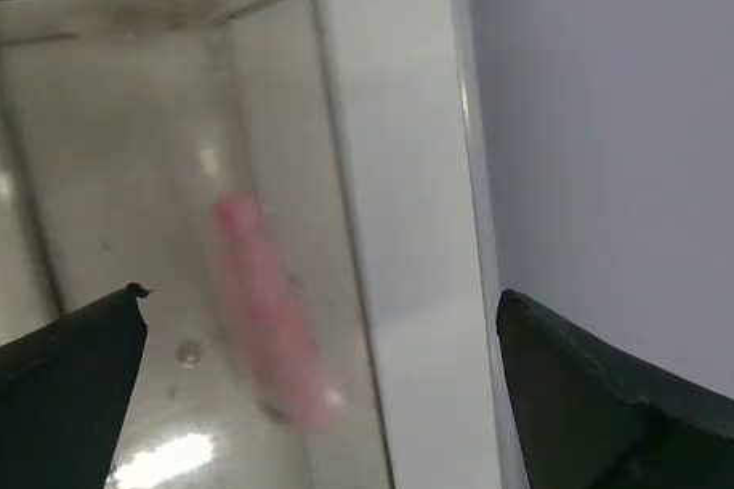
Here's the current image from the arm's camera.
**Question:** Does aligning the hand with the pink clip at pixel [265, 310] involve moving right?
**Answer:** no

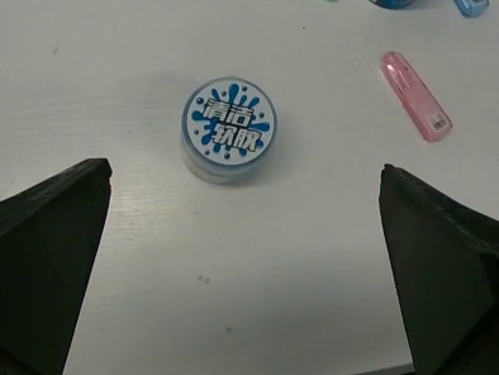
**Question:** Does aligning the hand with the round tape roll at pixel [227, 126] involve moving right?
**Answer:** no

